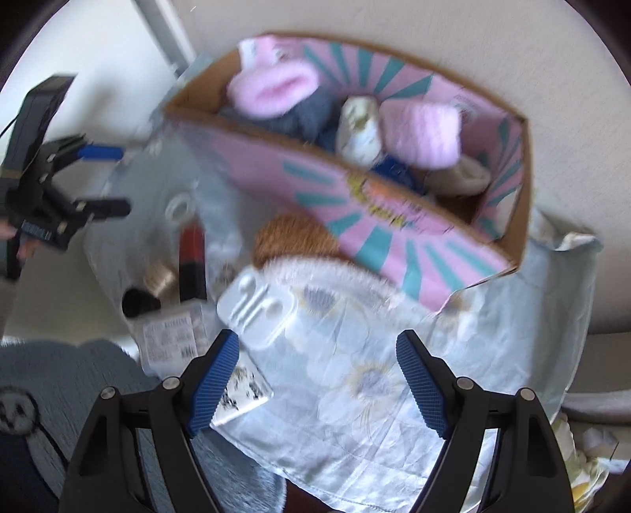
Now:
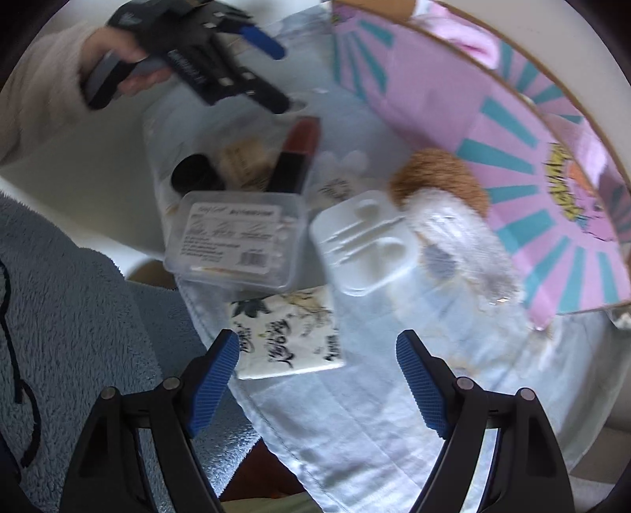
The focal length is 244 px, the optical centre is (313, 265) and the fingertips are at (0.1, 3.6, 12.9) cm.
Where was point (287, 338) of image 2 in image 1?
[230, 392]
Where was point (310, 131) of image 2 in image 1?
[193, 237]
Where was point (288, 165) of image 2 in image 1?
[187, 274]
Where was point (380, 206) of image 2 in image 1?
[254, 278]
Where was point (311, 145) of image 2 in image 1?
[198, 247]
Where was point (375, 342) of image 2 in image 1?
[290, 374]
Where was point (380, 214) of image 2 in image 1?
[256, 284]
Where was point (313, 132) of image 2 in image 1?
[196, 235]
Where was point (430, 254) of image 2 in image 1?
[307, 295]
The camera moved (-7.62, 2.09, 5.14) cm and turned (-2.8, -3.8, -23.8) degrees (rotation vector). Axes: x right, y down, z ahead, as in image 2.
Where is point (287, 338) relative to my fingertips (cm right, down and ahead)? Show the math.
Same point in image 1: (230, 392)
Lens distortion: too large to triangulate
Depth ≈ 12.9 cm
Right of the camera ≈ -1.4 cm
Down from the camera ≈ 4.1 cm
Offset = (right, down, depth) - fingertips = (-1.4, 4.1, 12.9) - (0.1, 3.6, 12.9) = (-1.5, 0.5, 0.0) cm
Between the fingers? yes
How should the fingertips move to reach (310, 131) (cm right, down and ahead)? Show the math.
Same point in image 1: (193, 237)
Lens distortion: too large to triangulate
Depth ≈ 16.3 cm
Right of the camera ≈ -0.2 cm
Down from the camera ≈ -10.0 cm
Offset = (right, down, depth) - fingertips = (-0.2, -10.0, 16.3) - (0.1, 3.6, 12.9) = (-0.3, -13.6, 3.4) cm
Between the fingers? no
